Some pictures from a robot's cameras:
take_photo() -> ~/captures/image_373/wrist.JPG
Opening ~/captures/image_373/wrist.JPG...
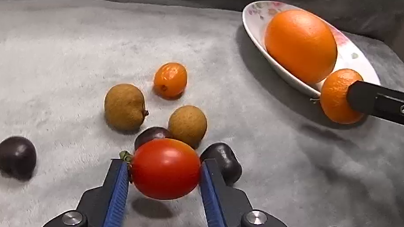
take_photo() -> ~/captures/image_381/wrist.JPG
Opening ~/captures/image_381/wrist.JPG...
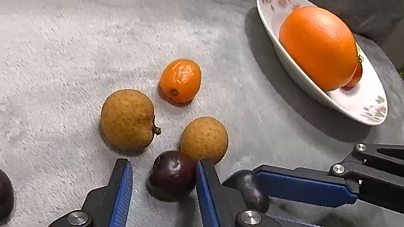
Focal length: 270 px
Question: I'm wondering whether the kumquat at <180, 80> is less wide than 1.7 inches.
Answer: yep

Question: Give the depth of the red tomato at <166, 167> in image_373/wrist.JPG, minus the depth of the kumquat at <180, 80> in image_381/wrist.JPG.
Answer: -1.4 inches

